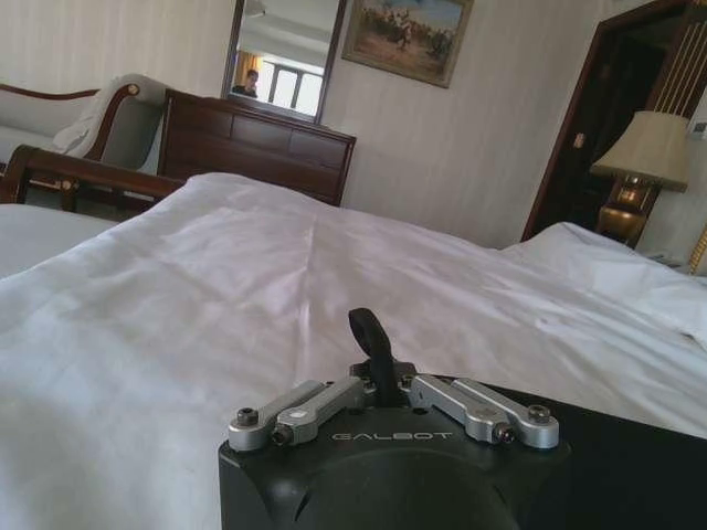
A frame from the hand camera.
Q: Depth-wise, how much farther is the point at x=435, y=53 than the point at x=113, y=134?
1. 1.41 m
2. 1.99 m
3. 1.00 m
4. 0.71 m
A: 4
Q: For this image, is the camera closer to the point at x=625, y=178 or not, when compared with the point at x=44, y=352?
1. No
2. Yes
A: 1
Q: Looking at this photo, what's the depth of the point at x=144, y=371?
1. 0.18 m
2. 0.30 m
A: 2
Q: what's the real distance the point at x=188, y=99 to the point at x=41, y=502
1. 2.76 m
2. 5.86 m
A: 1
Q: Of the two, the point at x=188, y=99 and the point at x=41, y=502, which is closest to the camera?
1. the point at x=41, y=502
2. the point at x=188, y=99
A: 1
